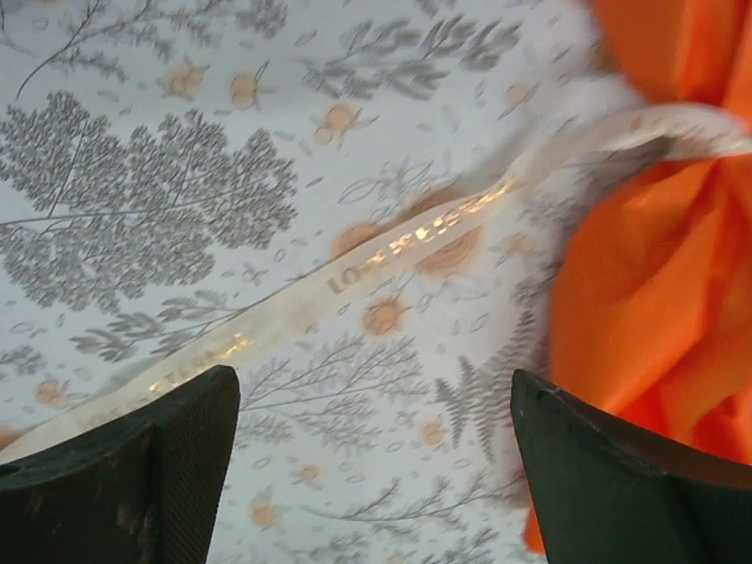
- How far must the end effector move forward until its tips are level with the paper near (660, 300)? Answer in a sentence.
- The forward distance from the fingertips along the tool axis to the paper near (660, 300) is 0.075 m.
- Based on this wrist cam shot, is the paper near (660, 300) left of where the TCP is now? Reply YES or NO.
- NO.
